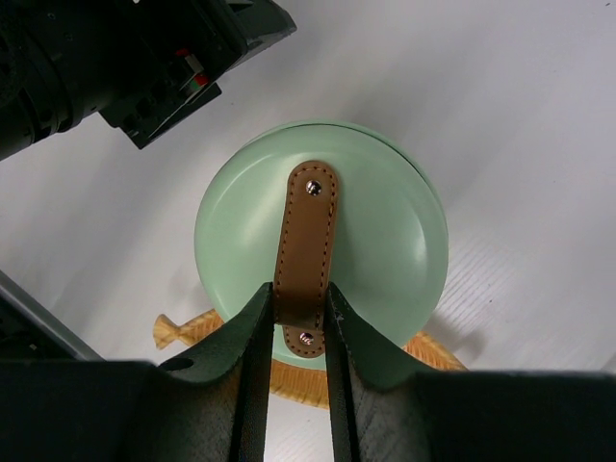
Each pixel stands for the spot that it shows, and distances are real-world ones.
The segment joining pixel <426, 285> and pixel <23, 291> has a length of 0.44 m.
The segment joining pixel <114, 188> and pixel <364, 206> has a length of 0.30 m.
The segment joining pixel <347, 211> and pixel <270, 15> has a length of 0.14 m.
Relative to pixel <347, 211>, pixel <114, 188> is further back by 0.22 m.
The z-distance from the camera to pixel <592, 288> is 0.30 m.
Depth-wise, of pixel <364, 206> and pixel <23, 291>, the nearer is pixel <364, 206>.
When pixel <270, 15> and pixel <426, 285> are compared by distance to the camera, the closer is pixel <426, 285>.
